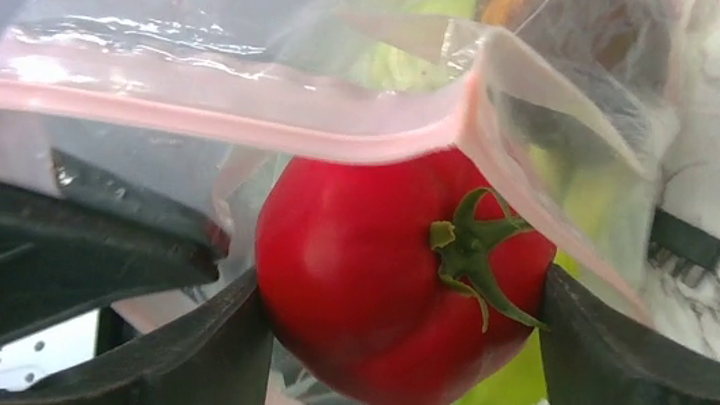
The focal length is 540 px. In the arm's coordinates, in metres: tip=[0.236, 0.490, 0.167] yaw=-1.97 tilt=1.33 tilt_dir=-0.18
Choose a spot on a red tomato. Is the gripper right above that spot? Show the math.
Red tomato: pixel (359, 302)
Where the gripper would land: (412, 277)
Error right in the image ≈ 0.019 m (measured in the arm's xy plane; from this camera angle, the point appears left of the landing spot)
Error up in the image ≈ -0.015 m
Image right, in the arm's axes = (cos(yaw), sin(yaw)) = (cos(-1.97), sin(-1.97)) = (-0.389, -0.921)
Image up, in the arm's axes = (-sin(yaw), cos(yaw)) = (0.921, -0.389)
Move = error right × image right + error up × image up = 0.019 × (-0.389, -0.921) + (-0.015) × (0.921, -0.389) = (-0.021, -0.012) m
Target = tip + move = (0.236, 0.490) + (-0.021, -0.012) = (0.215, 0.478) m
Length of the move = √((-0.021)² + (-0.012)²) = 0.024 m
Lined up (within 0.02 m)? 0.024 ≥ 0.02, so no
